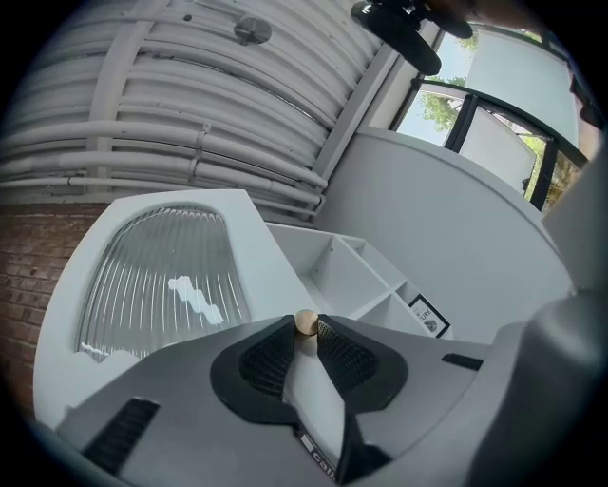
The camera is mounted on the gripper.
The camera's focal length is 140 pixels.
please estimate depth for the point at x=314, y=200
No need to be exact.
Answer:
The point at x=314, y=200 sits about 1.20 meters away.
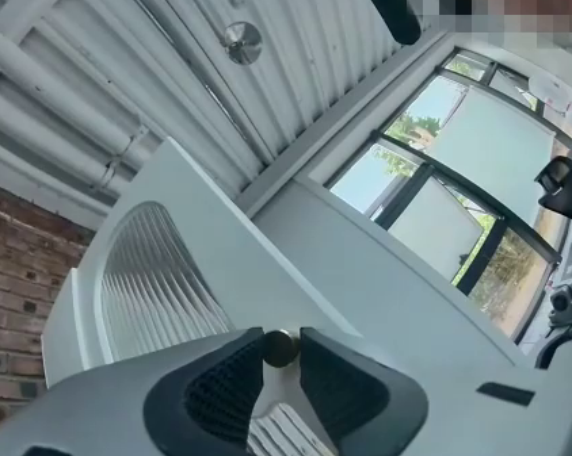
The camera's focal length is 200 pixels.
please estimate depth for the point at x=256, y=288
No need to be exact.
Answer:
The point at x=256, y=288 sits about 0.13 meters away.
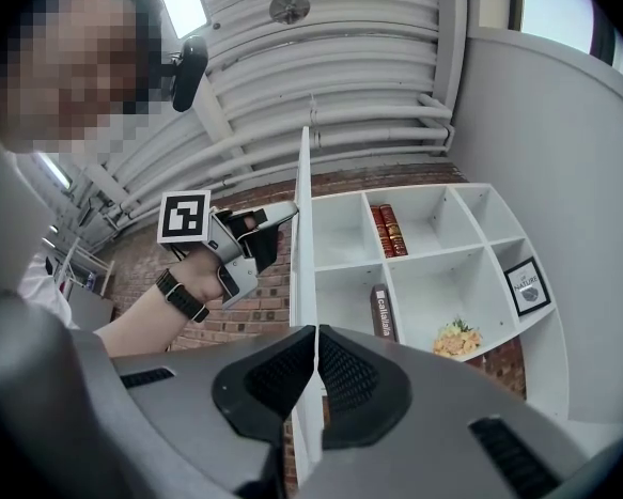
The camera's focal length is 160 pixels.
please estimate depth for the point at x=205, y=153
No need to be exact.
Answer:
The point at x=205, y=153 sits about 0.98 meters away.
